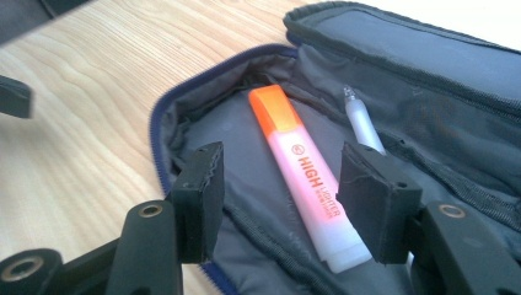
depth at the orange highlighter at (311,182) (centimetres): 14.0
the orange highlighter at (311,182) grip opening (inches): 0.9
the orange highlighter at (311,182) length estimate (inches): 4.7
